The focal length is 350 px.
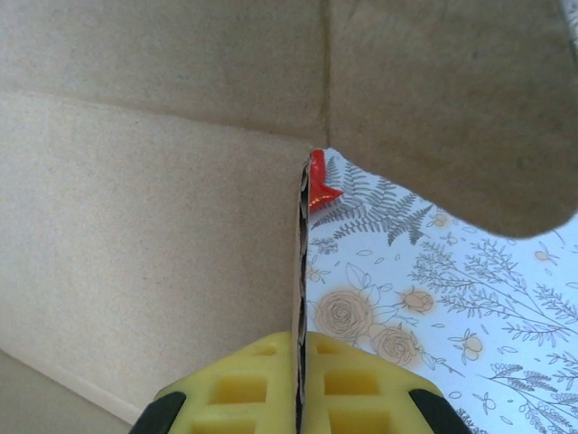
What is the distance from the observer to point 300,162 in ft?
0.226

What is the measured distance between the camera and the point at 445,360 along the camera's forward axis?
0.233 metres

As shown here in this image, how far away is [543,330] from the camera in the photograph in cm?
23.8

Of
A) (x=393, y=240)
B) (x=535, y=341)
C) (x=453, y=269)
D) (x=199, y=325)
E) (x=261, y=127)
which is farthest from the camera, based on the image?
(x=393, y=240)

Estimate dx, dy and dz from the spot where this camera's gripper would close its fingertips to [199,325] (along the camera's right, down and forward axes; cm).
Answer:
(-2.7, -0.5, 0.6)

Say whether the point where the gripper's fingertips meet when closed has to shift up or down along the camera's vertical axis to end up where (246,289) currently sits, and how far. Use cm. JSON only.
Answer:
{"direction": "up", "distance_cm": 1.7}

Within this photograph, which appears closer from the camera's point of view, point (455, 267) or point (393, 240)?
point (455, 267)

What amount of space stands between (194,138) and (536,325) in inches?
10.61

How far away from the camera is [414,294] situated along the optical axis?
0.264 metres

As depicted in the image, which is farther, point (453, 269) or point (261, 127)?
point (453, 269)

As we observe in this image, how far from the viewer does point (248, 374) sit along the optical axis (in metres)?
0.070

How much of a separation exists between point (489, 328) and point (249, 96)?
0.251 meters

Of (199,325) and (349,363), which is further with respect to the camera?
(199,325)

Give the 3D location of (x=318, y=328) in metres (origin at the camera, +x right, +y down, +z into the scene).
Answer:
(0.019, 0.081, 0.254)

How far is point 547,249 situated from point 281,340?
281mm

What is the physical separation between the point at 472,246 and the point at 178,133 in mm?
275

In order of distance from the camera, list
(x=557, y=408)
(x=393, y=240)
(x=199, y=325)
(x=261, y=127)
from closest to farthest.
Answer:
(x=261, y=127), (x=199, y=325), (x=557, y=408), (x=393, y=240)

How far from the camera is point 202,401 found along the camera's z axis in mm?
61

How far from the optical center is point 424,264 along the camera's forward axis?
279 mm

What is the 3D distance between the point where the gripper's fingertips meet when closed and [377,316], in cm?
17.8

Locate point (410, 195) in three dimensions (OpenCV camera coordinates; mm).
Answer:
(109, -19, 324)

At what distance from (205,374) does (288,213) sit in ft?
0.119

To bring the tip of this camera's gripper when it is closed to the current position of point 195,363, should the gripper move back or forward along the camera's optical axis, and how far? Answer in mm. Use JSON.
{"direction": "forward", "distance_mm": 17}

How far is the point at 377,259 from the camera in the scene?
28.6 cm

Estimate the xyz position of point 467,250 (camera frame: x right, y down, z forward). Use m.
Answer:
(0.142, 0.027, 0.283)

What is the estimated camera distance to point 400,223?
30.6cm

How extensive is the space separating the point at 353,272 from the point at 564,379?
14.8cm
